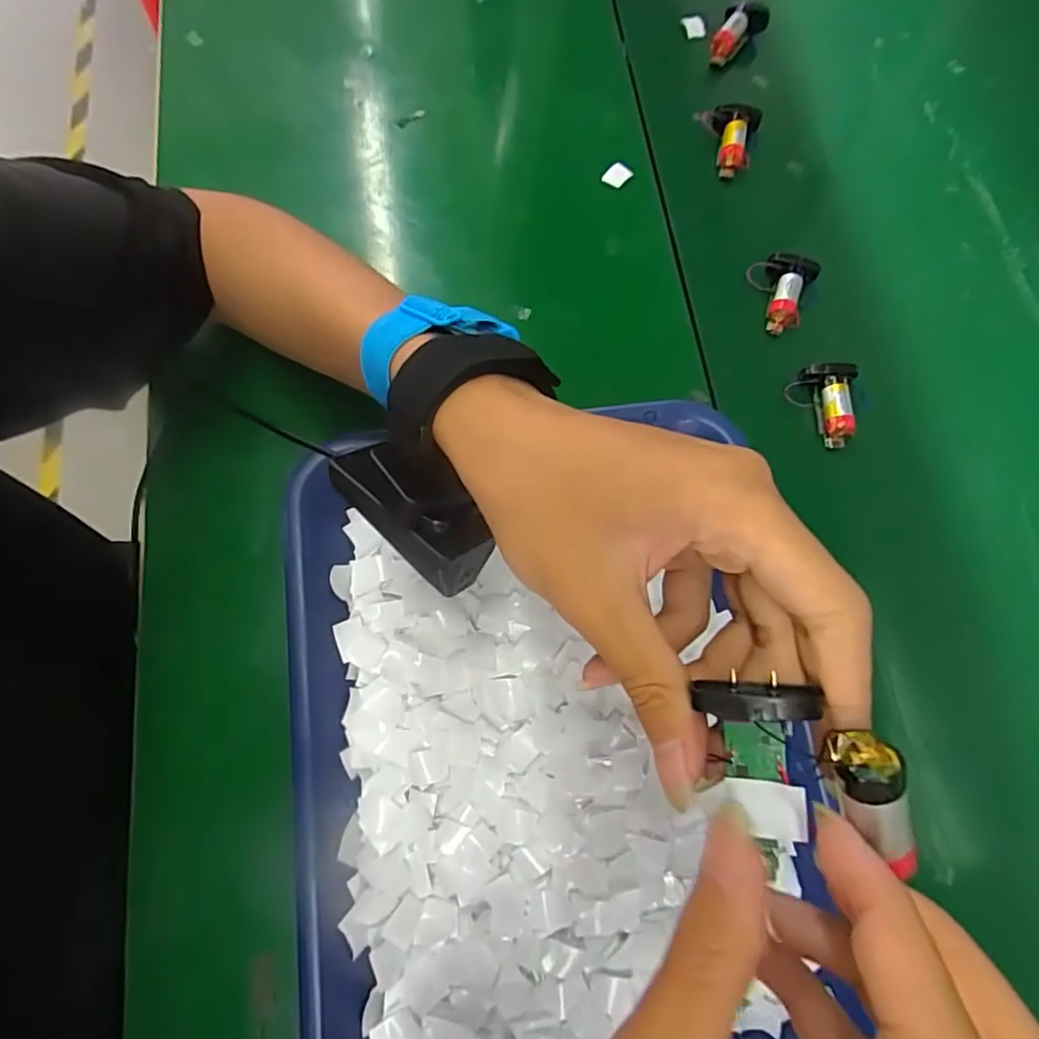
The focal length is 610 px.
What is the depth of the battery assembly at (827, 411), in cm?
37.6
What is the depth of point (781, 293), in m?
0.388
